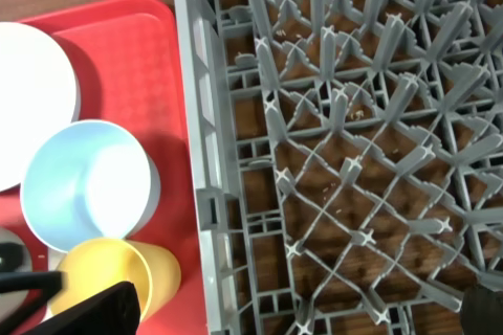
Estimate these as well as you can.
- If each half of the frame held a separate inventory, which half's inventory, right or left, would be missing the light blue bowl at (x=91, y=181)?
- right
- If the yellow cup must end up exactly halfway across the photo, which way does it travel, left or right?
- right
